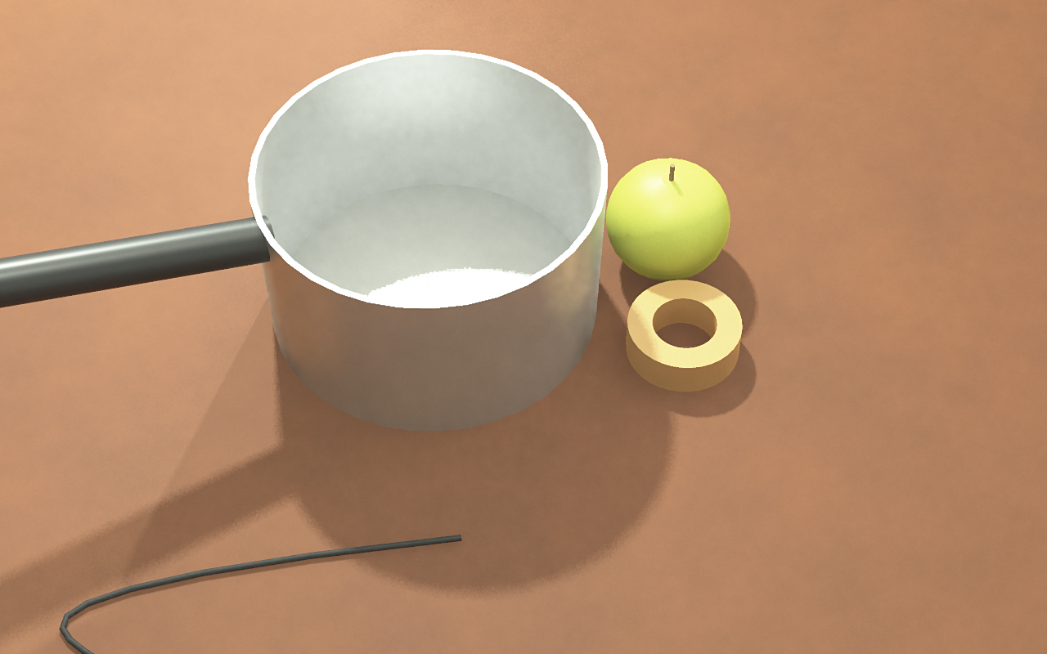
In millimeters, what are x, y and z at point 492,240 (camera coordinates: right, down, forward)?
(-16, -45, 1046)

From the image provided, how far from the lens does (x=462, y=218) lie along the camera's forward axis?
1.056 m

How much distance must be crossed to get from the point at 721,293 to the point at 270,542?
0.256 meters

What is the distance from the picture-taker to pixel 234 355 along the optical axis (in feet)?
3.288

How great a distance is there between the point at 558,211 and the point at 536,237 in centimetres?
1.8

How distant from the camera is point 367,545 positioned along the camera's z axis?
3.040 feet

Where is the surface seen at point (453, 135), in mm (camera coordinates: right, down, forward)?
(-36, -100, 1045)

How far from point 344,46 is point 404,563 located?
1.160 feet

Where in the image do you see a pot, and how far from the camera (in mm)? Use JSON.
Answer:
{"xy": [400, 226], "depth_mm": 1053}

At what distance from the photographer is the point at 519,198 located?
1062mm

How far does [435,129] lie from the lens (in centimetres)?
104.2

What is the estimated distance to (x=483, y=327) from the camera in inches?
36.04

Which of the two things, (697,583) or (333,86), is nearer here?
(697,583)

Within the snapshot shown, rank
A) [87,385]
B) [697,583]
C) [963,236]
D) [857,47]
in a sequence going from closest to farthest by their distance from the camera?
[697,583]
[87,385]
[963,236]
[857,47]

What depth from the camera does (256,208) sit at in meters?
0.936

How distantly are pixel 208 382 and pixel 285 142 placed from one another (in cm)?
12.4

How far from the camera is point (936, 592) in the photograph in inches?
35.98

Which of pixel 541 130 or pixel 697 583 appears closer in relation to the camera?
pixel 697 583
